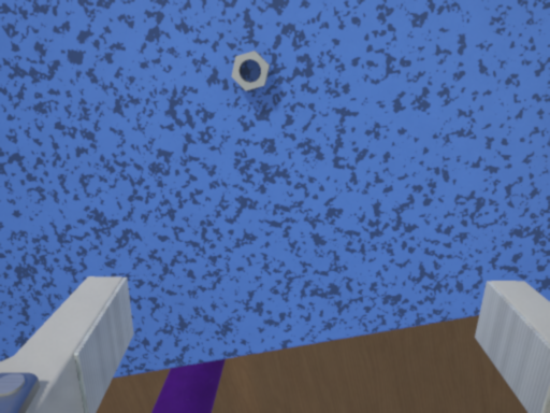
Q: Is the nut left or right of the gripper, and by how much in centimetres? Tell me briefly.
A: Just about 2.1 cm to the left.
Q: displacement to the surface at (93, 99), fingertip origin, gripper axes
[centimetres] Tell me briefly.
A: Move 8.2 cm to the left, 4.5 cm up and 8.2 cm forward.
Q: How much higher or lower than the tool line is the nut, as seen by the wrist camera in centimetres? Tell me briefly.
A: I'd say 5.4 cm up.
